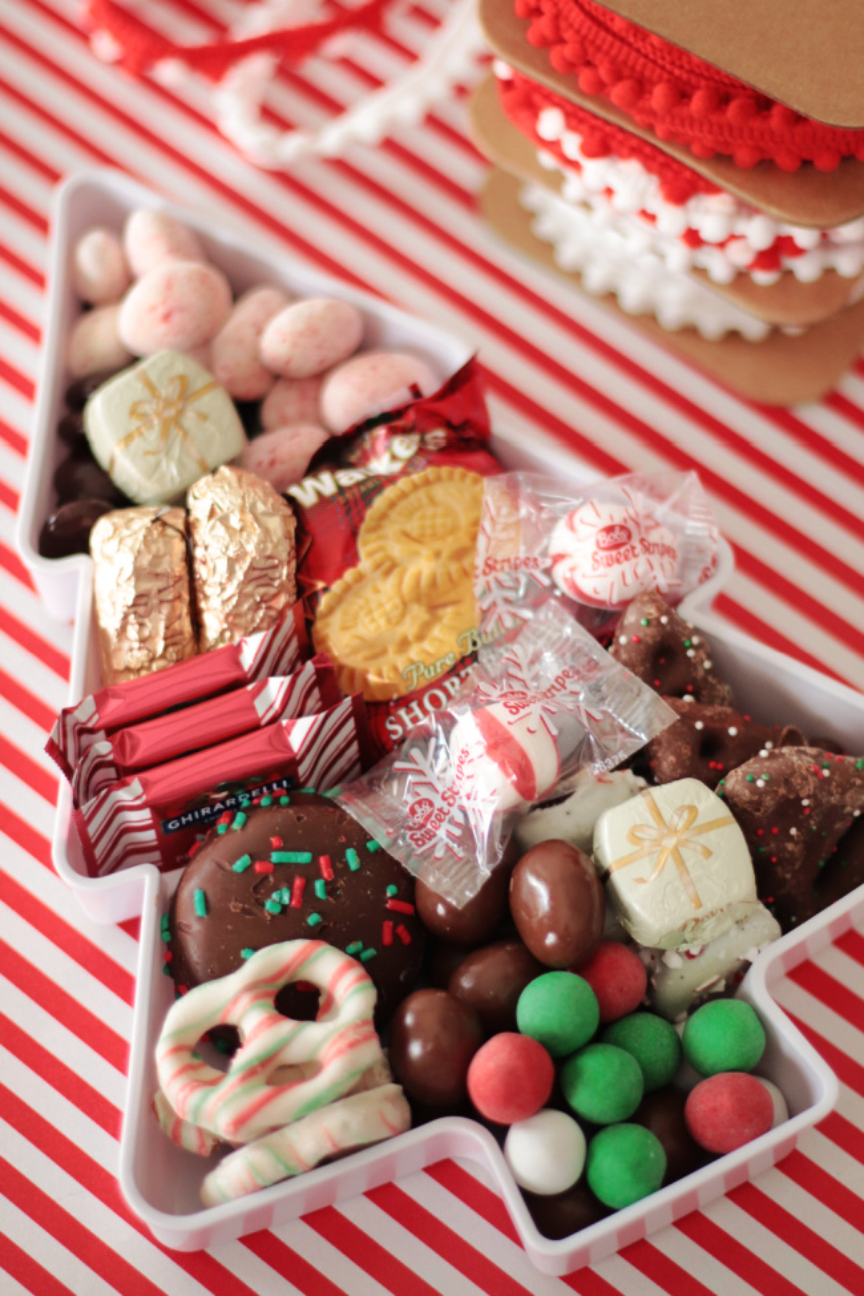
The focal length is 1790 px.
Using depth, how far is the white chocolate drizzled pretzel at (270, 1041) from the gold foil wrapped candy at (239, 554)? A rough figure will do. around 11 centimetres
open gripper how much for the chocolate cookie with sprinkles at (294, 899)? A rough figure will do. around 5 centimetres
Longest side of the peppermint candy in clear wrapper at (503, 751) — how long? A rough figure will do. around 6 centimetres
To pick up the peppermint candy in clear wrapper at (503, 751), how wide is it across? A rough figure will do. around 3 centimetres
Can you tell me whether the ghirardelli wrapper at (218, 787) or the gold foil wrapped candy at (239, 554) is the bigger object? the ghirardelli wrapper
